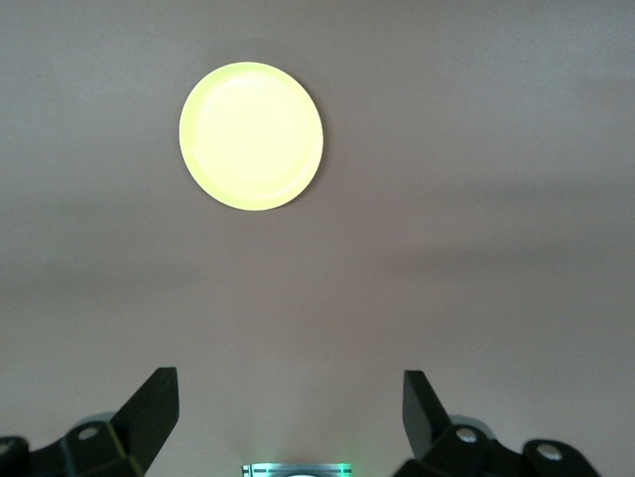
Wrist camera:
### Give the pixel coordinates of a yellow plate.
(252, 134)

